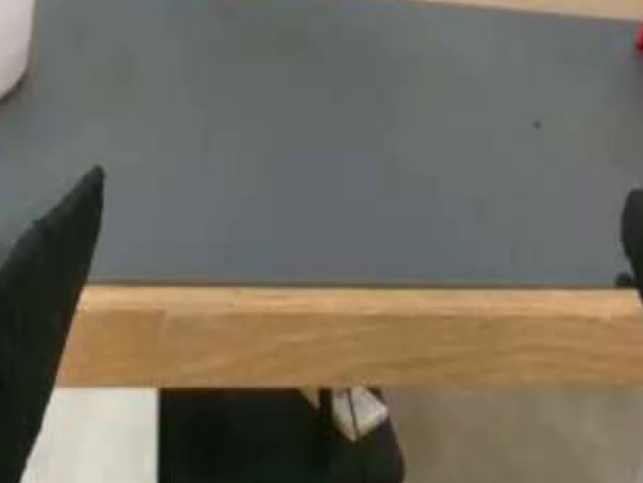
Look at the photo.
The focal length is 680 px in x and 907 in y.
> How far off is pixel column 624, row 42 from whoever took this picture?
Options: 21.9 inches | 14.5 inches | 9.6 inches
21.9 inches
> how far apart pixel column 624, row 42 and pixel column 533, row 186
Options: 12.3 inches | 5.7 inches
12.3 inches
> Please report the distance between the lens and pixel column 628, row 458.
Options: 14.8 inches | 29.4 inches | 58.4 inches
58.4 inches
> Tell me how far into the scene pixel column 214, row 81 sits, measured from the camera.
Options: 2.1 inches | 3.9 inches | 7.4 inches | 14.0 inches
14.0 inches
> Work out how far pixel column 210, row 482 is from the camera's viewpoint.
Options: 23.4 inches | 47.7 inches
47.7 inches
